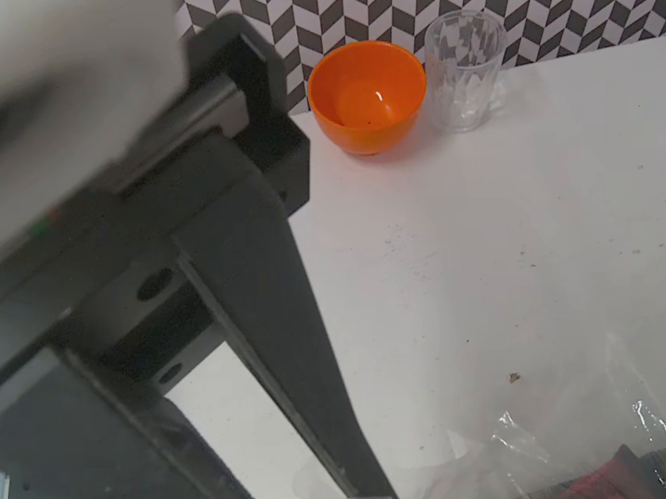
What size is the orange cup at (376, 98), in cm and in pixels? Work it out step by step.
Actual size: about 11.5 cm
Endpoints: (308, 98), (423, 98)
Apparent size = 423 - 308 = 115 px
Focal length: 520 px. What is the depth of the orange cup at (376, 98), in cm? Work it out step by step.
Distance from the camera = focal length * actual size / apparent size = 520 * 11.5 / 115 = 52.0 cm
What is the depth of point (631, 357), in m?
0.427
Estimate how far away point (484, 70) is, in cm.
50.4
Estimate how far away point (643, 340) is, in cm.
43.3
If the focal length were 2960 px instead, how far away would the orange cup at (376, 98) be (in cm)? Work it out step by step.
Distance from the camera = focal length * actual size / apparent size = 2960 * 11.5 / 115 = 296.0 cm
